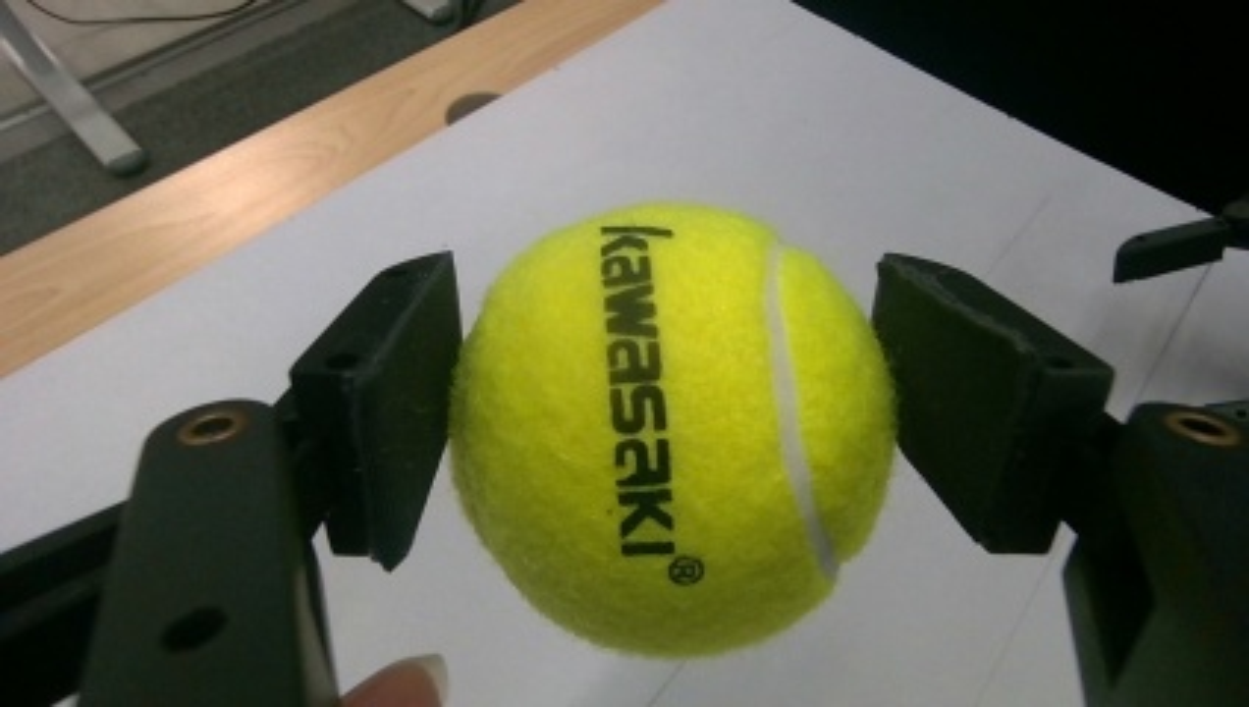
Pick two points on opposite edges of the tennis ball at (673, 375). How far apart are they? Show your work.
True size ≈ 5.3 cm
Edges: (673, 204), (673, 655)
Size in pixels = 655 − 204 = 451 px
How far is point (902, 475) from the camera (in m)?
0.29
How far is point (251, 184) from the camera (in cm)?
39.2
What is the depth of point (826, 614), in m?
0.26
